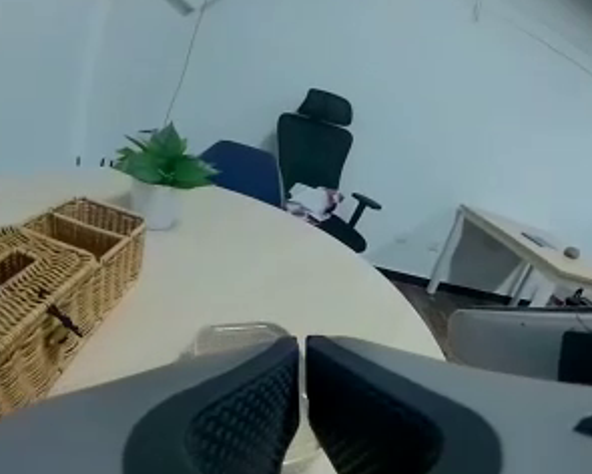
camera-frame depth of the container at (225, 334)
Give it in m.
0.3 meters.

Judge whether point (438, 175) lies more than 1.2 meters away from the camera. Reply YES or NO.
YES

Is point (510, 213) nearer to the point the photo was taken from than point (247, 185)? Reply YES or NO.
NO

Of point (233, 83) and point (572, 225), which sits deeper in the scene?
Point (572, 225) is farther.

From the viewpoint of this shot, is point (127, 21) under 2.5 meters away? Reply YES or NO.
YES

